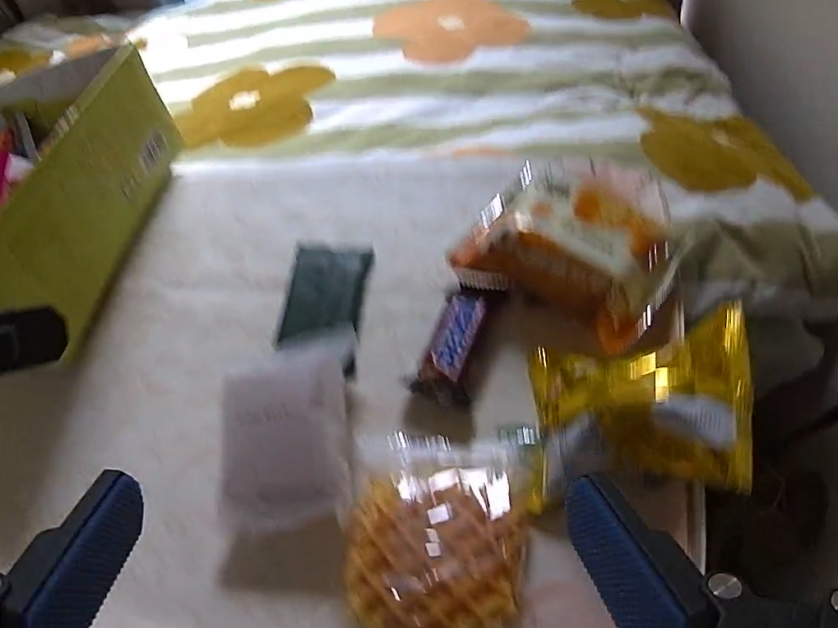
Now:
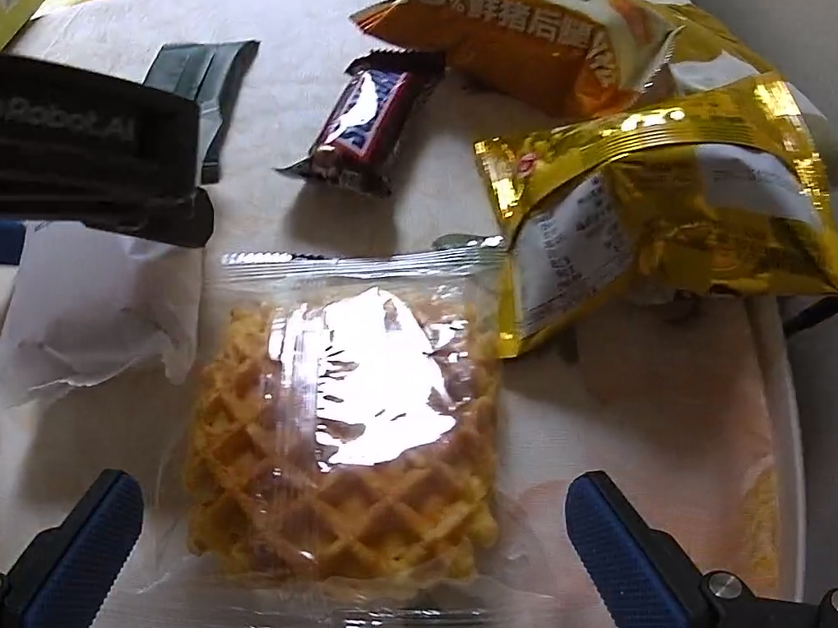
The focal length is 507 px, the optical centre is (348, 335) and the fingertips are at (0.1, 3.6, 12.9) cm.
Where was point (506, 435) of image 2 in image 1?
[529, 555]
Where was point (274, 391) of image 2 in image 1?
[398, 531]
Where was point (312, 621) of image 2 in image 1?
out of view
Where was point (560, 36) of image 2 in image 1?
[589, 287]
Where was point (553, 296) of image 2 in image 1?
[563, 478]
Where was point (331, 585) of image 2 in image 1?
out of view
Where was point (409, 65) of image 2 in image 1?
[486, 296]
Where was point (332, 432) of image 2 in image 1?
[430, 555]
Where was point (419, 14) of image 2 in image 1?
[495, 258]
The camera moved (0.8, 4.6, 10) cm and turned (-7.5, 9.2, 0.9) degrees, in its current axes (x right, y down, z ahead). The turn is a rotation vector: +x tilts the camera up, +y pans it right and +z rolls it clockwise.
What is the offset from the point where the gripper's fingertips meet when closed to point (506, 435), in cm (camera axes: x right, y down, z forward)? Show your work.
Same point in image 1: (529, 555)
Lens distortion: too large to triangulate
Depth by eye ≈ 13.5 cm
Right of the camera ≈ 4.4 cm
Down from the camera ≈ 2.8 cm
From the fingertips = (right, down, depth) − fingertips = (4.4, 2.8, 13.5) − (0.1, 3.6, 12.9) = (4.3, -0.8, 0.6) cm
Would the fingertips close on that exact spot? maybe
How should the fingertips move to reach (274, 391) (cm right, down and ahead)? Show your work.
Same point in image 1: (398, 531)
Lens distortion: too large to triangulate
Depth by eye ≈ 13.0 cm
Right of the camera = (x − centre x) × depth ÷ focal length = (274 − 348) × 13.0 ÷ 507 = -1.9 cm
Down from the camera = (y − centre y) × depth ÷ focal length = (391 − 335) × 13.0 ÷ 507 = 1.4 cm
From the fingertips = (right, down, depth) − fingertips = (-1.9, 1.4, 13.0) − (0.1, 3.6, 12.9) = (-2.0, -2.2, 0.1) cm
Would the fingertips close on that exact spot? no
